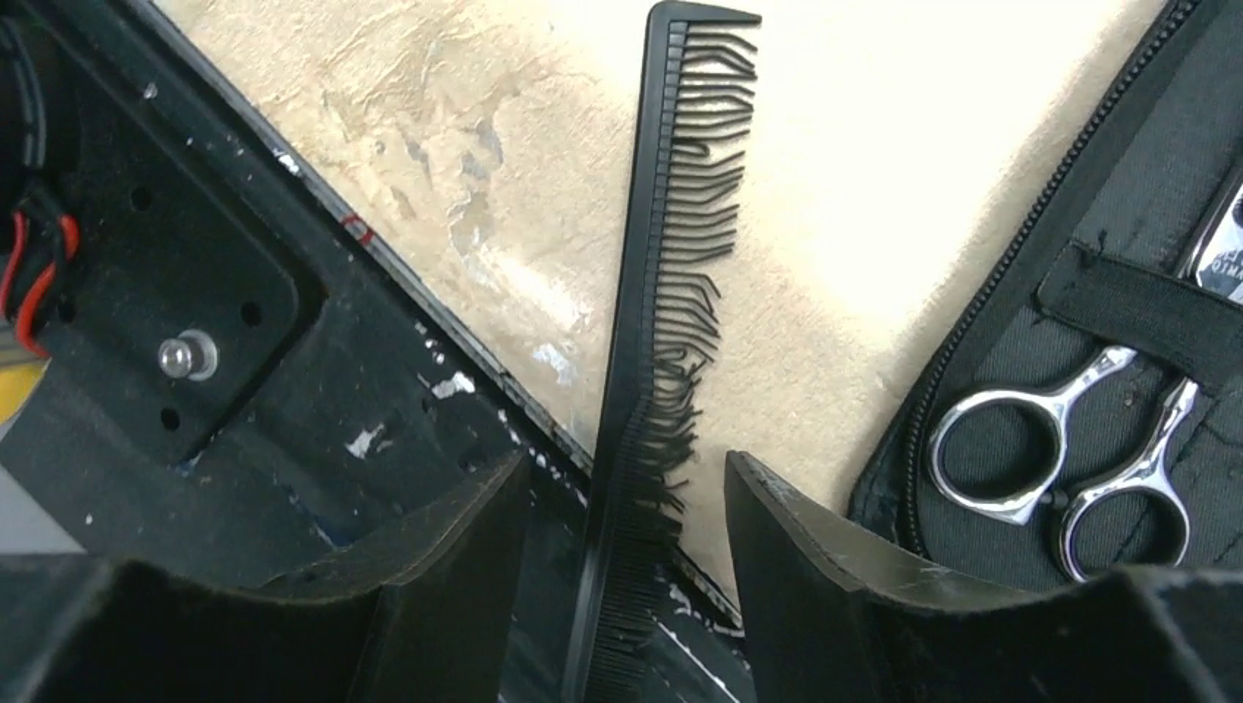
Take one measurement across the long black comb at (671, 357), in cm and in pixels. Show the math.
True size ≈ 2.3 cm
Edge pixels: (611, 350), (709, 362)
Size in the image = √((709 - 611)² + (362 - 350)²) = 99 px
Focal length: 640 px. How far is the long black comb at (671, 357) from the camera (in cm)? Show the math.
Depth = focal length × true size / size in the image = 640 × 2.3 / 99 = 14.9 cm
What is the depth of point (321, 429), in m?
0.168
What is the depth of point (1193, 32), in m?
0.114
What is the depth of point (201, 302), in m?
0.161
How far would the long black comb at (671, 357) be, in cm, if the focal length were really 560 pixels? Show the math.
Depth = focal length × true size / size in the image = 560 × 2.3 / 99 = 13.0 cm
